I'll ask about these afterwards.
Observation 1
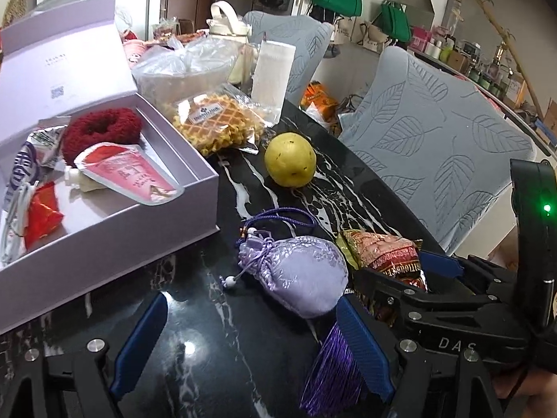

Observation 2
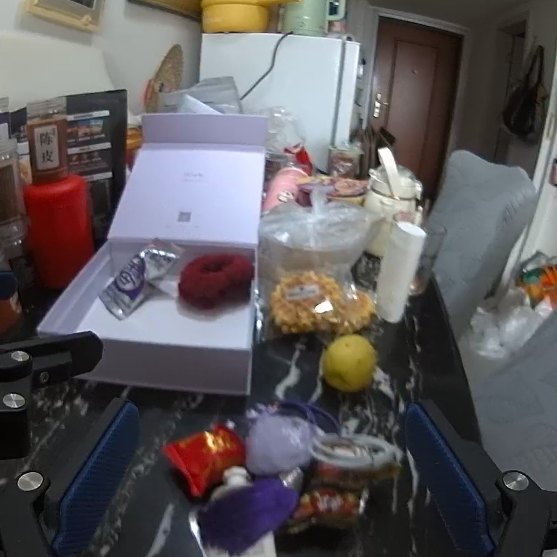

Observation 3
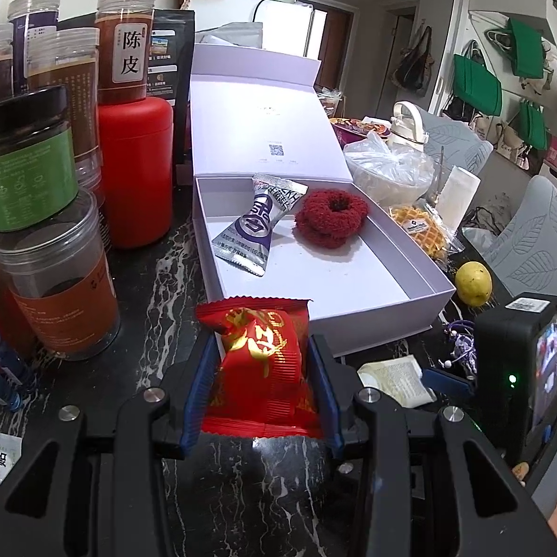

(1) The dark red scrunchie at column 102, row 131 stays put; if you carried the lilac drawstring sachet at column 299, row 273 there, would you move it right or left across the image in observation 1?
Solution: left
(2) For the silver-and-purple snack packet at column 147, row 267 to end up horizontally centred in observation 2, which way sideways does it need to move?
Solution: right
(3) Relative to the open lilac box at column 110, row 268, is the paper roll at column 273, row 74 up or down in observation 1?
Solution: up
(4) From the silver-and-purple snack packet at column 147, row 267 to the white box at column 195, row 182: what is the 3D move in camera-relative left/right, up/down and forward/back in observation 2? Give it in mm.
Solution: right 40 mm, then up 142 mm, then forward 96 mm
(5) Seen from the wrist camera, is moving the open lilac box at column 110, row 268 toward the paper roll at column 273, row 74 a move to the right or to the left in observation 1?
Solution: right
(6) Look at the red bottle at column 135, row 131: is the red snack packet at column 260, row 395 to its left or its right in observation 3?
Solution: right
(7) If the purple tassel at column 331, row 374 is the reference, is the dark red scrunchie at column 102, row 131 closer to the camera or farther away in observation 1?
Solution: farther
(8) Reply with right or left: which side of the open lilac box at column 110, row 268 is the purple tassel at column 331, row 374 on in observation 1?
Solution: right
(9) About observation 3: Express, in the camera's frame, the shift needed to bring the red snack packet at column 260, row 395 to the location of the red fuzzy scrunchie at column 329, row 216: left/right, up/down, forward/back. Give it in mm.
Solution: right 80 mm, then up 99 mm, then forward 224 mm
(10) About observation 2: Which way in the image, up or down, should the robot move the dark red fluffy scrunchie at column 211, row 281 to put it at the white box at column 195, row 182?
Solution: up
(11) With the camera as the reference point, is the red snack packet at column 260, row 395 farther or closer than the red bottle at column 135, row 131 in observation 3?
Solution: closer
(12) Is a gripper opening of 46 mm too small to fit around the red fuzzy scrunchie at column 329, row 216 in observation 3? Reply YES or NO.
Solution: YES
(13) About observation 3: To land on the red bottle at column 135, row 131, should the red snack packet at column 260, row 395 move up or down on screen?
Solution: up
